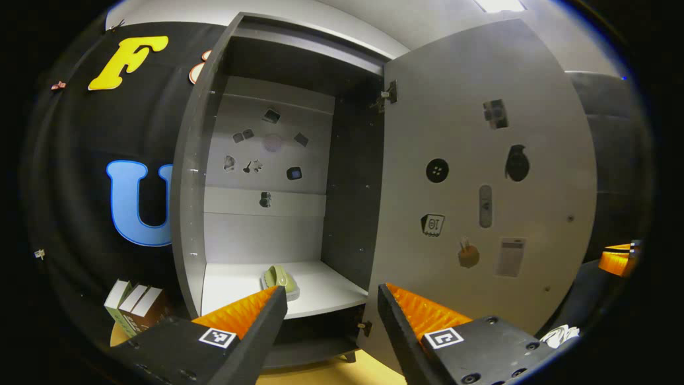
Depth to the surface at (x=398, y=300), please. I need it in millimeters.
Depth: 122 mm.
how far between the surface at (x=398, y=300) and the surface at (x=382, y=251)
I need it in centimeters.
28 cm
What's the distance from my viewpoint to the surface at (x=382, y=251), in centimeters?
39 cm from the camera.
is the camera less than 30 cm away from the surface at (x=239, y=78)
no
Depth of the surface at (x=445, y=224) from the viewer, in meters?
Looks like 0.28 m.
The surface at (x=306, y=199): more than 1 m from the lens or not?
no
